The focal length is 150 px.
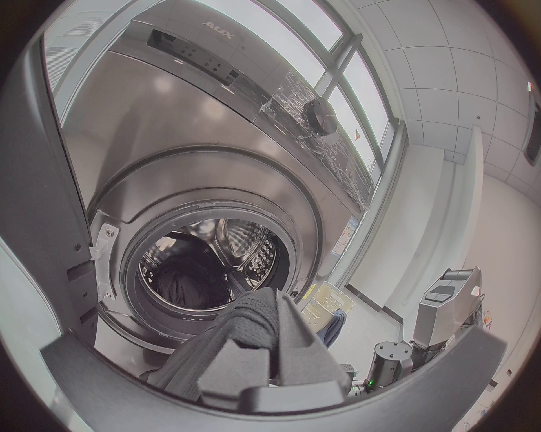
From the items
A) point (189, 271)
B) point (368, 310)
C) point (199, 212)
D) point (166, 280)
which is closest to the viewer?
point (199, 212)

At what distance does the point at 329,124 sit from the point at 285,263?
0.894 feet

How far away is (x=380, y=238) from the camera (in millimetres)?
1912

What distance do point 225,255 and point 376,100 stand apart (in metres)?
2.50

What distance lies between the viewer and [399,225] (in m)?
1.74

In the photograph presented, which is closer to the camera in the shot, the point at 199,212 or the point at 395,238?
the point at 199,212

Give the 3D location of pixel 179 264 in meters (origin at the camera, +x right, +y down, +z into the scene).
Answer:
(-0.318, 0.170, 0.443)

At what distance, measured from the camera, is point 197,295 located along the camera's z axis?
40.8 centimetres

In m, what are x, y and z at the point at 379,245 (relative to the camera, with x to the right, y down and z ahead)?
(1.668, 0.470, 1.890)

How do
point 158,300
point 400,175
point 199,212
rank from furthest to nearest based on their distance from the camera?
point 400,175 > point 158,300 > point 199,212

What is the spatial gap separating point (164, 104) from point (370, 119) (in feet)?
7.51

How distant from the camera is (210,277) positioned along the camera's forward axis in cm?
48.1

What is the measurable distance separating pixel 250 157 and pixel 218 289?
47.3cm

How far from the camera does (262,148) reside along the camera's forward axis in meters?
0.18

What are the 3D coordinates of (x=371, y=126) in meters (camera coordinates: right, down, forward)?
(1.325, -1.165, 1.502)

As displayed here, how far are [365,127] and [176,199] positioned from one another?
2082 mm

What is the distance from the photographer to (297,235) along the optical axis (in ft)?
0.91

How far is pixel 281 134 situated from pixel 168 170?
145mm

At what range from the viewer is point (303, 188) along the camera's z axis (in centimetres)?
23.5

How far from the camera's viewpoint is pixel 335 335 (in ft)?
1.75

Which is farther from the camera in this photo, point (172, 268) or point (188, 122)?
point (172, 268)

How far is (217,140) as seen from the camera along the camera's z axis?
149 millimetres

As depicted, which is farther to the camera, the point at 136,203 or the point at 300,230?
the point at 300,230
